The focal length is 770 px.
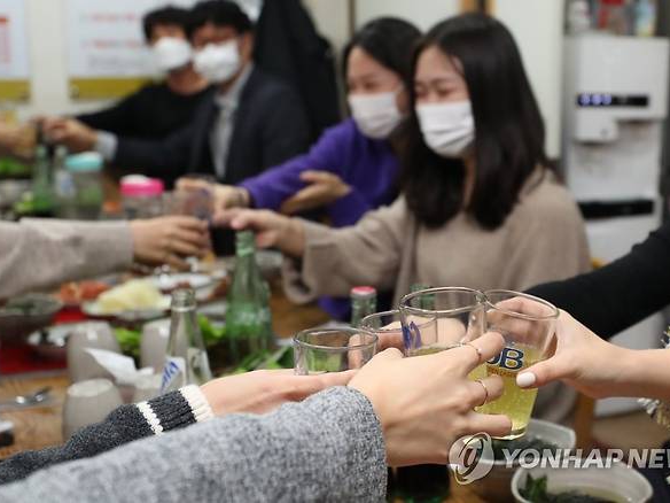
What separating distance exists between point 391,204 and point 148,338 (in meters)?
0.94

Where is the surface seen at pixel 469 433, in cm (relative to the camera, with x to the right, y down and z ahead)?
(12, 16, 67)

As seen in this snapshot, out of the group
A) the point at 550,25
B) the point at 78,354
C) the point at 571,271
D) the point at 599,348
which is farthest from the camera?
the point at 550,25

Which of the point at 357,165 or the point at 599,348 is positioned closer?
the point at 599,348

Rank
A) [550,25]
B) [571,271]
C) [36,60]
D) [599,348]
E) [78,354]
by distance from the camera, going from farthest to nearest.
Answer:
[36,60], [550,25], [571,271], [78,354], [599,348]

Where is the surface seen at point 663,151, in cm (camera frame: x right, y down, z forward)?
(131, -40, 306)

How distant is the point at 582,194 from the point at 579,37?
57 cm

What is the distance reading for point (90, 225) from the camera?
1.73 meters

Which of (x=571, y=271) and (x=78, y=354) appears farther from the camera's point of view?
(x=571, y=271)

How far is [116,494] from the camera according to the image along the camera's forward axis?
52cm

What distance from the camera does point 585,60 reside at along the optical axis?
274 centimetres

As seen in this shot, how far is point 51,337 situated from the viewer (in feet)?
5.39

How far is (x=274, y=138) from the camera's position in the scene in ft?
9.48

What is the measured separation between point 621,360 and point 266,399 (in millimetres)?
453

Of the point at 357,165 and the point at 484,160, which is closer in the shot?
the point at 484,160

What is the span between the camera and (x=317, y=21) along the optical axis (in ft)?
14.6

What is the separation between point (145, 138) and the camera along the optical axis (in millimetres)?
4286

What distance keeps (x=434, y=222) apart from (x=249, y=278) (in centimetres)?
49

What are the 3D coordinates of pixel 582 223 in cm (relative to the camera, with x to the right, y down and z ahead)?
(55, -6, 170)

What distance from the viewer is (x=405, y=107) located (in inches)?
85.0

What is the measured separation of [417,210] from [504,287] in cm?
31

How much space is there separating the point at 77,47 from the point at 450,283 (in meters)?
3.33

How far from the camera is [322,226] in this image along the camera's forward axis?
2.03m
